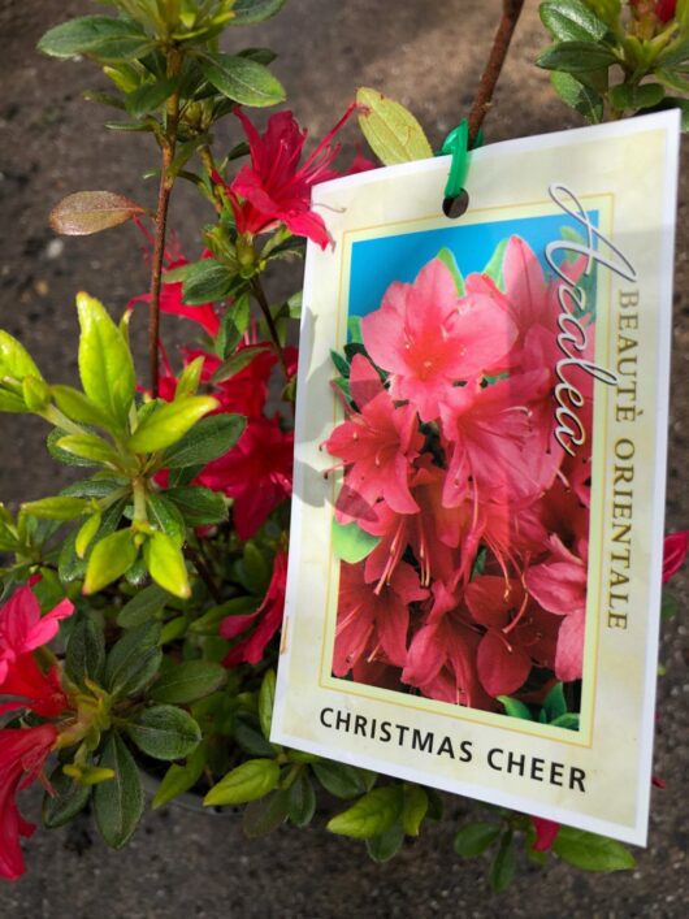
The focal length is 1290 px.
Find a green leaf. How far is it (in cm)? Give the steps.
Pixel: (104, 360)
Opposite edges: (86, 294), (122, 425)
Span in the image = √((122 − 86)² + (425 − 294)²) = 136 px
Actual span ≈ 2.5 cm
Depth = focal length × actual span ÷ span in the image = 1290 × 2.5 ÷ 136 = 23.7 cm
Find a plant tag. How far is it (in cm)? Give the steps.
Pixel: (490, 475)
Opposite edges: (464, 792), (511, 142)
Span in the image = √((511 − 464)² + (792 − 142)²) = 652 px
Actual span ≈ 12.9 cm
Depth = focal length × actual span ÷ span in the image = 1290 × 12.9 ÷ 652 = 25.5 cm
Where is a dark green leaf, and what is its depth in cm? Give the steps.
Pixel: (118, 794)
Opposite edges: (117, 848), (118, 735)
Span in the image = √((118 − 117)² + (848 − 735)²) = 113 px
Actual span ≈ 2.5 cm
Depth = focal length × actual span ÷ span in the image = 1290 × 2.5 ÷ 113 = 28.5 cm
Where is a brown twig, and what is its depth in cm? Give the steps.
Pixel: (161, 225)
Opposite edges: (154, 397), (174, 51)
Span in the image = √((174 − 154)² + (397 − 51)²) = 347 px
Actual span ≈ 7.4 cm
Depth = focal length × actual span ÷ span in the image = 1290 × 7.4 ÷ 347 = 27.5 cm
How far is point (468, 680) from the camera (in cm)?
26.3
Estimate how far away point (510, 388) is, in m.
0.251
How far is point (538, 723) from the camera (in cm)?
24.9
